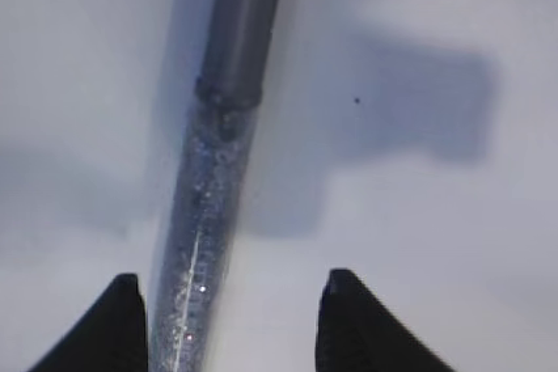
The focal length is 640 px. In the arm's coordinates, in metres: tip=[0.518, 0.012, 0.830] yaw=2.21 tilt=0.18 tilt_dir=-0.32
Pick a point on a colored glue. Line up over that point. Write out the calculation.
Colored glue: at (211, 212)
Where the gripper would land: (244, 197)
Error right in the picture: about -0.007 m
Error up in the picture: about -0.003 m
Picture right, in the arm's axes = (cos(yaw), sin(yaw)) = (cos(2.21), sin(2.21)) = (-0.597, 0.803)
Picture up, in the arm's axes = (-sin(yaw), cos(yaw)) = (-0.803, -0.597)
Move = error right * picture right + error up * picture up = -0.007 * (-0.597, 0.803) + (-0.003) * (-0.803, -0.597) = (0.007, -0.004) m
Target = tip + move = (0.518, 0.012) + (0.007, -0.004) = (0.525, 0.008) m
Length of the move = sqrt(0.007^2 + (-0.004)^2) = 0.008 m
Lined up to begin with (within 0.02 m)? 0.008 < 0.02, so yes
